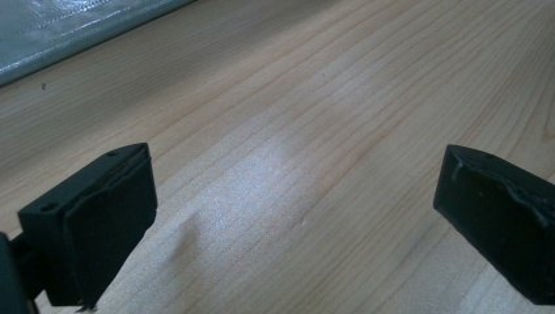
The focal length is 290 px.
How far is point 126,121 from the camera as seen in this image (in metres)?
0.14

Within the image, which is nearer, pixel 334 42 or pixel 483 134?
pixel 483 134

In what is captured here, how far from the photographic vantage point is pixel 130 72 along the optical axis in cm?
15.6

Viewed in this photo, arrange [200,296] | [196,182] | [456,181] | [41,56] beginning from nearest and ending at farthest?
[456,181], [200,296], [196,182], [41,56]

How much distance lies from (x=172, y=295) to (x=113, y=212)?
0.06 meters

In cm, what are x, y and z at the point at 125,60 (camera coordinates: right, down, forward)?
(-8.6, -5.5, 16.0)

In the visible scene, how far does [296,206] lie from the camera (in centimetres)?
12.8

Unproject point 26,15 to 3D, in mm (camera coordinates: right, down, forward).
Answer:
(-148, -84, 167)

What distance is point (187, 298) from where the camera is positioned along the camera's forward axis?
0.356 ft

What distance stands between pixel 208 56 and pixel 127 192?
0.11 meters

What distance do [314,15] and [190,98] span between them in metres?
0.10

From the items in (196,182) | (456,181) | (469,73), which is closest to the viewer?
(456,181)

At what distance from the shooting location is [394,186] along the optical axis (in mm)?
135

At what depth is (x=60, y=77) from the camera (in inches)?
5.97

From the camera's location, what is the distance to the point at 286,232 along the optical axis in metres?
0.12

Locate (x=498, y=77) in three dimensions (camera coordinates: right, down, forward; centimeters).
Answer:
(13.4, -4.8, 17.2)

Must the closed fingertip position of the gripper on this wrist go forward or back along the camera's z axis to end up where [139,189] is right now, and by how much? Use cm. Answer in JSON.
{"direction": "back", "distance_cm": 3.1}

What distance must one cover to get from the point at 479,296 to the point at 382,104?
9.9 cm

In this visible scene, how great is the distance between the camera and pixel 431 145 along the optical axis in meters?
0.15

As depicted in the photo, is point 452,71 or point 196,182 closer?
point 196,182

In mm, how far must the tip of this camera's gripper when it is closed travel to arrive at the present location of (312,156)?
29

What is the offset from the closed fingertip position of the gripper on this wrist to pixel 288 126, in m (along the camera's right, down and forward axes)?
(-0.004, -0.018, 0.035)

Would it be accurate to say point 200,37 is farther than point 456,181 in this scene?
Yes

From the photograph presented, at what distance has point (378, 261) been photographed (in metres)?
0.12

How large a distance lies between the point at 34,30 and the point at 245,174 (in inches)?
5.86

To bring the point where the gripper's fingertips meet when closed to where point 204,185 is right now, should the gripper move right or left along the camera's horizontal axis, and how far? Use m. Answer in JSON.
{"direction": "left", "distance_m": 0.043}

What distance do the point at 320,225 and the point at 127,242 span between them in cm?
7.7
